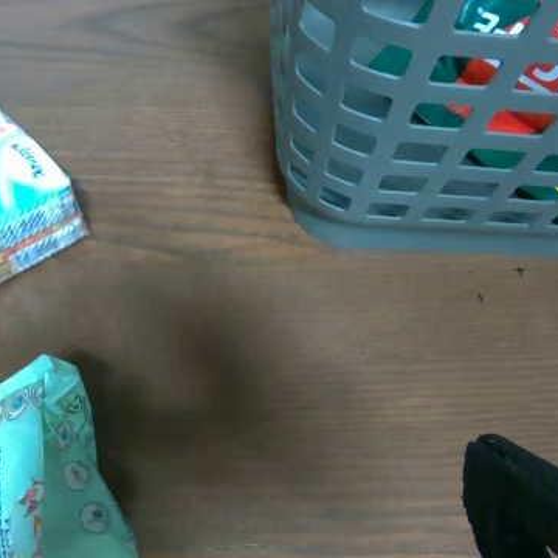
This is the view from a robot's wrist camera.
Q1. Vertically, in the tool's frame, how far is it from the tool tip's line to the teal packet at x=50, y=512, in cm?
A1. Down: 8.7 cm.

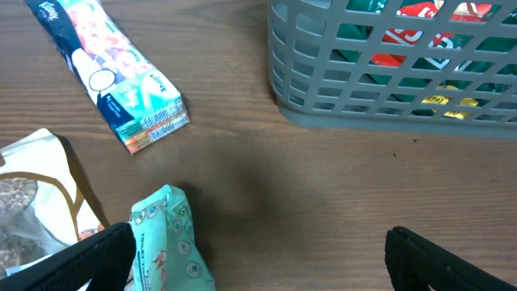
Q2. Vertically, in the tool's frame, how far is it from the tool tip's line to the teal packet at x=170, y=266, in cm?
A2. Down: 8.6 cm.

